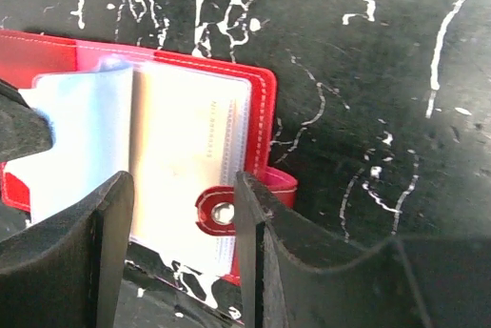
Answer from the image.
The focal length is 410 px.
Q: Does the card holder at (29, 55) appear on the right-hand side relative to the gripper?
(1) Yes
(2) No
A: 2
